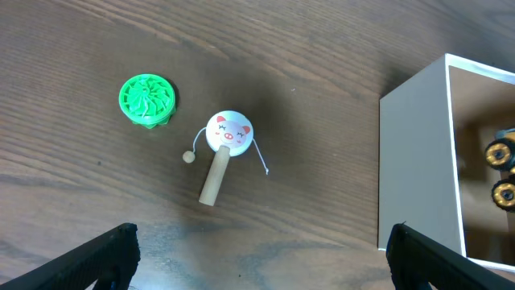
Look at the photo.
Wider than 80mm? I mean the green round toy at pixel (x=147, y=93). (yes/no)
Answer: no
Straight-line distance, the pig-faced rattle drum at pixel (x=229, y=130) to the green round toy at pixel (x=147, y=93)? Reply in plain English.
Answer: Going straight from the pig-faced rattle drum at pixel (x=229, y=130) to the green round toy at pixel (x=147, y=93) covers 87mm.
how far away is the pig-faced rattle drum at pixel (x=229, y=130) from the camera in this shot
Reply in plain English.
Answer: The camera is separated from the pig-faced rattle drum at pixel (x=229, y=130) by 275mm.
